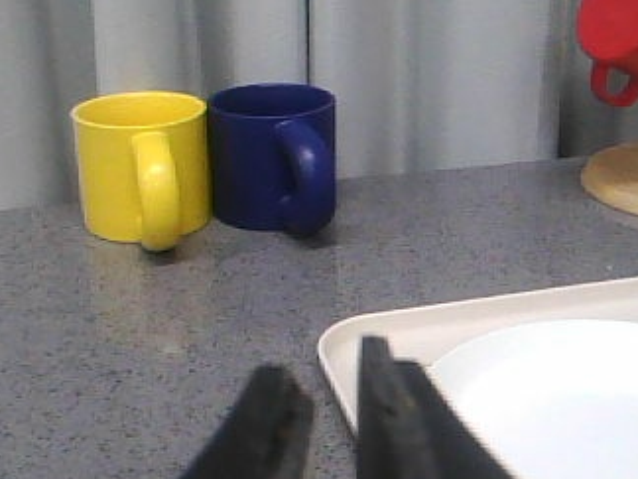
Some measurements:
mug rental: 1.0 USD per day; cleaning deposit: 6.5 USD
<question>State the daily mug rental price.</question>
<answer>The mug rental costs 1.0 USD per day.</answer>
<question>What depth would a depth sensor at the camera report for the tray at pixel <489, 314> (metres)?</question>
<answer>~0.520 m</answer>
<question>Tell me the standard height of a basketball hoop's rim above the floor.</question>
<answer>10 feet (about 3.05 metres)</answer>
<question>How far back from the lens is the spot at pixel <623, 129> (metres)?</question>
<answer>~0.784 m</answer>
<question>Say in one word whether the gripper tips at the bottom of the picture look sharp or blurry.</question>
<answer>Blurry</answer>
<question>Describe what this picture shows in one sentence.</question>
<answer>A yellow mug and a dark blue mug stand side by side on a speckled grey counter, with a white plate on a pale tray at the lower right, part of a red mug at the upper right, and dark gripper tips at the bottom.</answer>
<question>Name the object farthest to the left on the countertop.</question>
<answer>It is a yellow mug.</answer>
